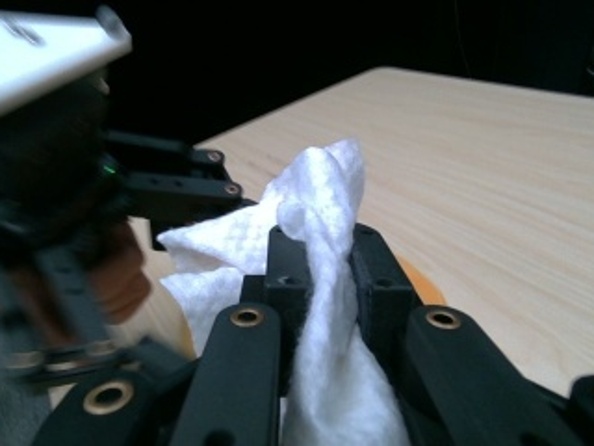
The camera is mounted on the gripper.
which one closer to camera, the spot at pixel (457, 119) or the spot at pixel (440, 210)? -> That would be the spot at pixel (440, 210).
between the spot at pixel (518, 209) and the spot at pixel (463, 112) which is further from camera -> The spot at pixel (463, 112) is further away.
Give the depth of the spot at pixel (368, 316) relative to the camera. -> Roughly 7.6 cm from the viewpoint.
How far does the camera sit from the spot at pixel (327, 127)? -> Depth: 53.1 cm.
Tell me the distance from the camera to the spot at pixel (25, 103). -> The camera is 12.8 cm from the spot at pixel (25, 103).
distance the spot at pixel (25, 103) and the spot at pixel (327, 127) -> Just about 43.1 cm.
